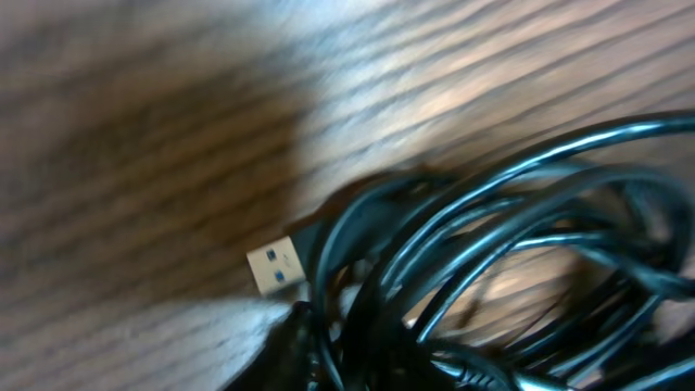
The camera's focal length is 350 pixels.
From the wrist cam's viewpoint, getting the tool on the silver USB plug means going up.
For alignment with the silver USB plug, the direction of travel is left.
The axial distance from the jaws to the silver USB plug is 8 millimetres.
